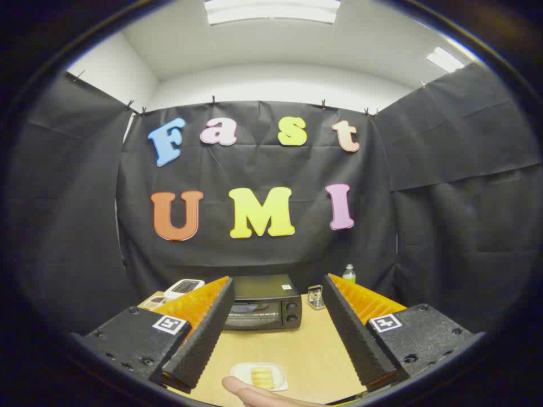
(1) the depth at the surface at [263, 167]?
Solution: Somewhere near 110 cm.
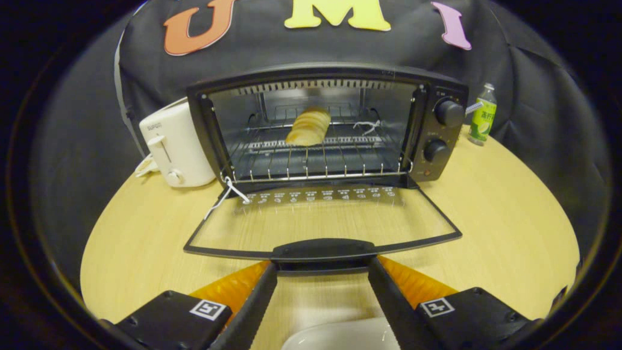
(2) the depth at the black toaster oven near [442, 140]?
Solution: Somewhere near 21 cm.
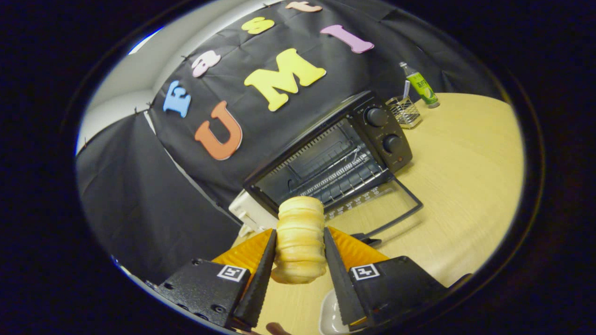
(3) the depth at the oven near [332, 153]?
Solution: Somewhere near 48 cm.
